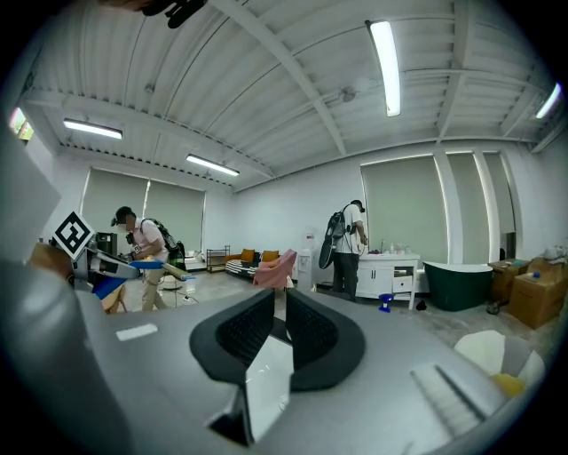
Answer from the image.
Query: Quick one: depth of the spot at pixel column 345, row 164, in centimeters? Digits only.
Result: 263.7
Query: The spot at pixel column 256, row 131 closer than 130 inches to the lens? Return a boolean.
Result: True
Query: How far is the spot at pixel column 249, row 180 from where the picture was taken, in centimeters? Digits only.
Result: 411.2
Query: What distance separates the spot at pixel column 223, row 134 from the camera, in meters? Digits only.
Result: 2.064
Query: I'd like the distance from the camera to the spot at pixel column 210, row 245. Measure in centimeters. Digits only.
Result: 405.5
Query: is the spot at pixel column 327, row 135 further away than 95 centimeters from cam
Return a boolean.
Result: True
